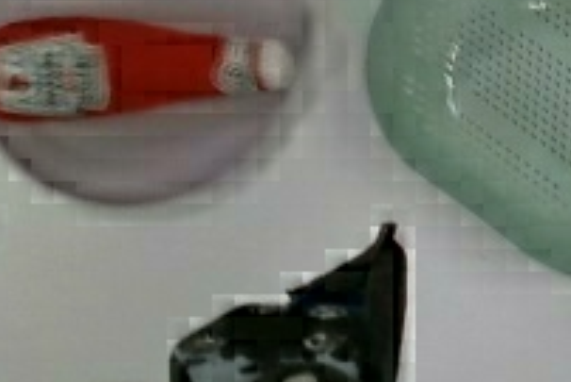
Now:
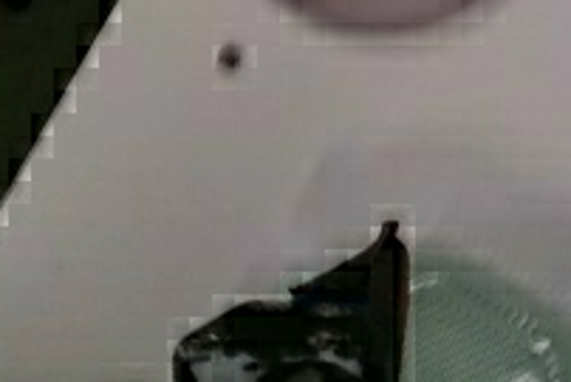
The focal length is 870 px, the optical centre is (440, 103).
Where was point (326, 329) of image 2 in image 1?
on the gripper
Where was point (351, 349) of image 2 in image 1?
on the gripper
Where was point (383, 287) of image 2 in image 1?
on the gripper
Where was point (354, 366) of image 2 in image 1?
on the gripper
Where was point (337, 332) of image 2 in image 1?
on the gripper
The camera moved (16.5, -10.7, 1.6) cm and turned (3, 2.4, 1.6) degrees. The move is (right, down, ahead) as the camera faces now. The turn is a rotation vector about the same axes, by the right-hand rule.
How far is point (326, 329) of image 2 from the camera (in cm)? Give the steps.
In image 1: it moves with the camera, so can't triangulate
Estimated depth ≈ 11.6 cm
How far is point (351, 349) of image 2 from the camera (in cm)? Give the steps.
In image 1: it moves with the camera, so can't triangulate
Estimated depth ≈ 11.2 cm
